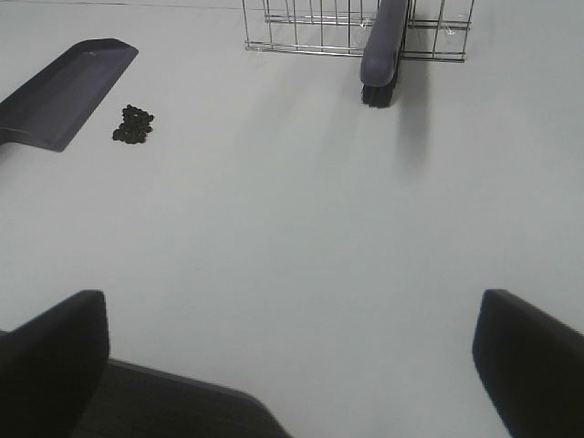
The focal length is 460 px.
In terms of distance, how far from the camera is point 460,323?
0.367 meters

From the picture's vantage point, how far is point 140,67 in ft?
2.073

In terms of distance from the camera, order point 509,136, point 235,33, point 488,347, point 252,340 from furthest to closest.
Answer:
point 235,33, point 509,136, point 252,340, point 488,347

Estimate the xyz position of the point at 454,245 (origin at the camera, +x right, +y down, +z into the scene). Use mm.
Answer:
(146, 38, 413)

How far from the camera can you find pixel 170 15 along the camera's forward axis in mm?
719

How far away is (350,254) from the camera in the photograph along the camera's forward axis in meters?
0.415

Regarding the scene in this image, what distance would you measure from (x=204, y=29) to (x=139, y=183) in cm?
31.0

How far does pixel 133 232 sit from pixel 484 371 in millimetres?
391

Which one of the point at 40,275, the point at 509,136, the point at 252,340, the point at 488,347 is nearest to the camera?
the point at 488,347

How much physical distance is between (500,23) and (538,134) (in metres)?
0.224

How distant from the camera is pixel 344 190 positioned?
46.3cm

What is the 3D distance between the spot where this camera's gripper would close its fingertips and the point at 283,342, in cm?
26.0

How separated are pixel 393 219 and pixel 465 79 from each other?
237 millimetres

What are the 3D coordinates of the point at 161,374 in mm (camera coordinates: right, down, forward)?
(-101, 133, 356)

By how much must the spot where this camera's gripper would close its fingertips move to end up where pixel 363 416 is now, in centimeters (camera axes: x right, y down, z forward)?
(5.1, 12.1, 20.8)

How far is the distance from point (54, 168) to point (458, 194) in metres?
0.435

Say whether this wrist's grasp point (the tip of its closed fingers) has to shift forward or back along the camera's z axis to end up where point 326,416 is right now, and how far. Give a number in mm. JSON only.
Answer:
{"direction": "forward", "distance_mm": 210}

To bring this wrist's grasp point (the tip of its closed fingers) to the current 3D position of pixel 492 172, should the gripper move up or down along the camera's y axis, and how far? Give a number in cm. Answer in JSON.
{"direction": "up", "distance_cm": 6.2}

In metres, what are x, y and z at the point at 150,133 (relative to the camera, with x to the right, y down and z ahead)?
(-0.168, -0.082, 0.542)

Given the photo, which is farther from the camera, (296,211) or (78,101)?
(78,101)

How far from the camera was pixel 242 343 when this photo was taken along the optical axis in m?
0.369

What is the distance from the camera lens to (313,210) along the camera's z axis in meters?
0.450

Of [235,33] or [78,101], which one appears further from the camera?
[235,33]

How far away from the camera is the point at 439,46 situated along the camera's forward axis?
24.05 inches

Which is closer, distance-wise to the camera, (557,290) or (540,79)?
(557,290)

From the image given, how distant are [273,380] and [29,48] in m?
0.622

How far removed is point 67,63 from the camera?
64.4 cm
